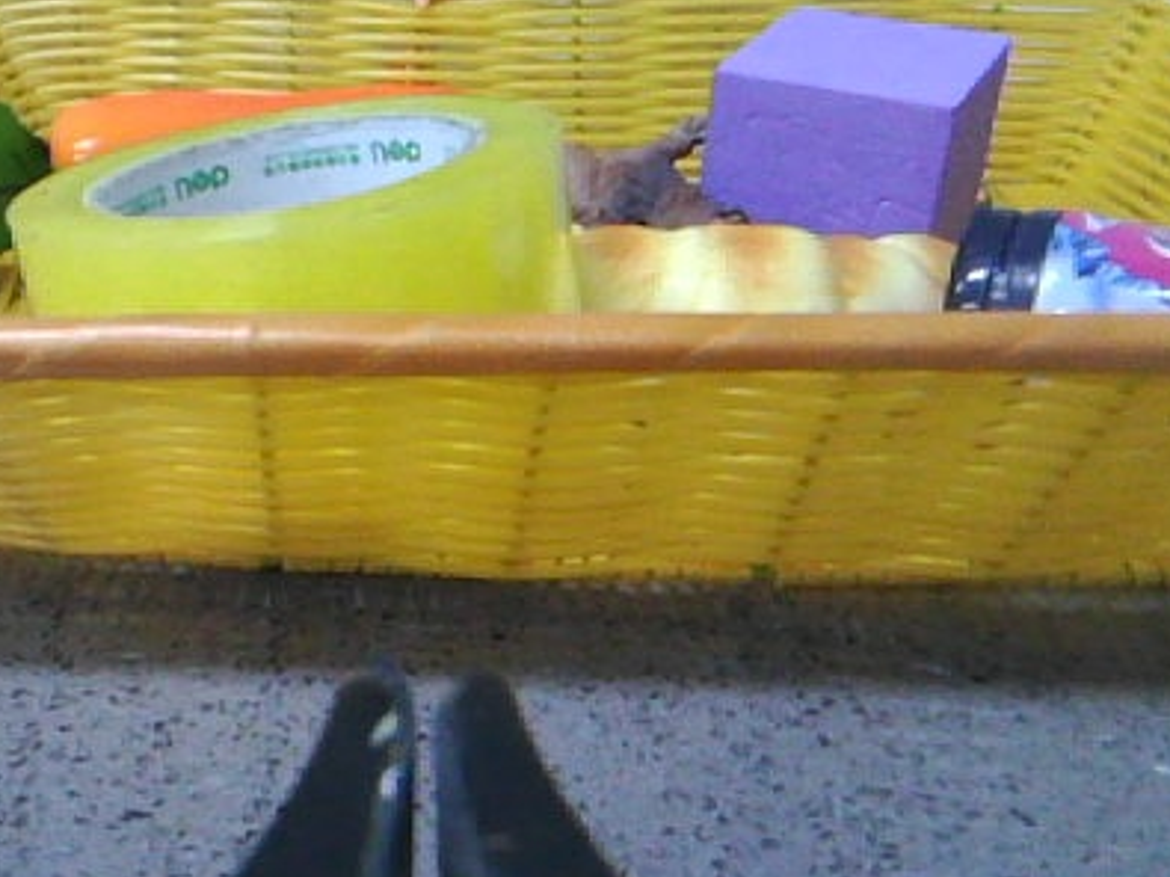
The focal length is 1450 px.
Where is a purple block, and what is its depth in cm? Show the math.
Pixel: (857, 111)
Edges: (711, 99), (991, 147)
Apparent size = sqrt((991 - 711)^2 + (147 - 99)^2) = 284 px
Actual size ≈ 7.4 cm
Depth = focal length * actual size / apparent size = 1450 * 7.4 / 284 = 37.8 cm
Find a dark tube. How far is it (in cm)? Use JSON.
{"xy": [1162, 262], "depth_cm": 28.9}
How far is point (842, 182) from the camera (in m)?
0.369
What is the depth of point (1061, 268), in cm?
29.9
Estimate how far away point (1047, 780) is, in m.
0.234
